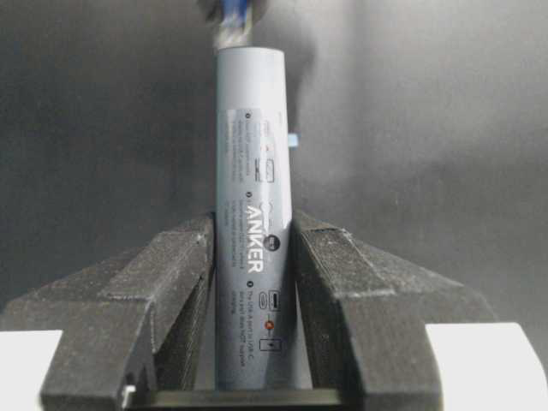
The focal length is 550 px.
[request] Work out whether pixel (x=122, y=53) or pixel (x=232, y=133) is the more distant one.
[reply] pixel (x=122, y=53)
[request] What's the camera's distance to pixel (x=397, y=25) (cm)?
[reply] 24.0
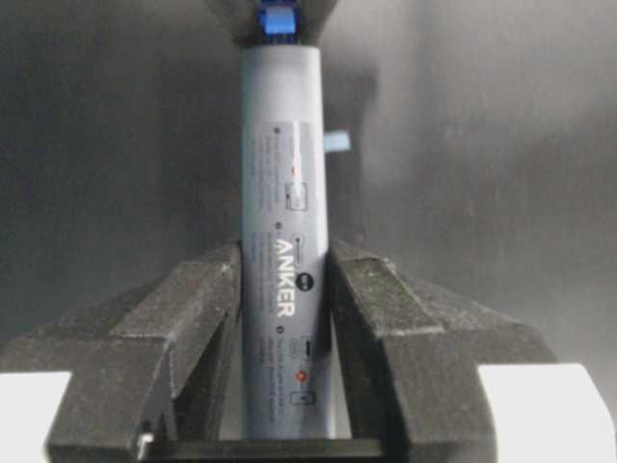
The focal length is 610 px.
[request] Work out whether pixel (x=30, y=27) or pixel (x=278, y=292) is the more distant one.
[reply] pixel (x=30, y=27)
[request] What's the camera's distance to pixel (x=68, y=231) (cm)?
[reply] 20.4
